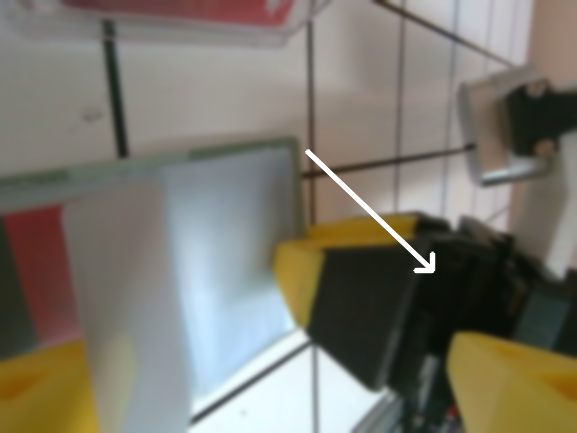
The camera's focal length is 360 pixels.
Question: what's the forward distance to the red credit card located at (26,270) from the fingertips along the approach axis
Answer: 12 mm

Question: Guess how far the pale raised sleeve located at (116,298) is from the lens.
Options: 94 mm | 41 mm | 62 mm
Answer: 94 mm

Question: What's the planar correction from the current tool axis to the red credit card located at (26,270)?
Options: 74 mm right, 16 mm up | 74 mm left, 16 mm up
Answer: 74 mm left, 16 mm up

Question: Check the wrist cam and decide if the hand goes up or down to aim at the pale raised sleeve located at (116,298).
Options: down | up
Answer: up

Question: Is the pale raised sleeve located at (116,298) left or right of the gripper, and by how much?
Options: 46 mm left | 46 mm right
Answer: 46 mm left

